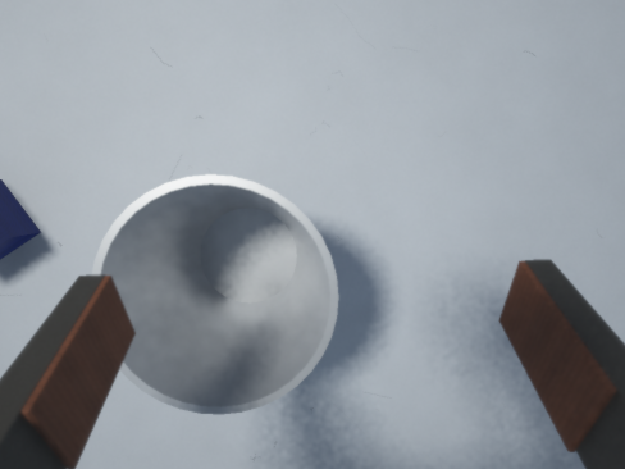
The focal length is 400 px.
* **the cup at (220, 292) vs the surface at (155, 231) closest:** The surface at (155, 231).
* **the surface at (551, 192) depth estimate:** 24.2 centimetres.
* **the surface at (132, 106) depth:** 23.0 centimetres.
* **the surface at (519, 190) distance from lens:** 24.1 centimetres.
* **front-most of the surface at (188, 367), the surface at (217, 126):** The surface at (188, 367).
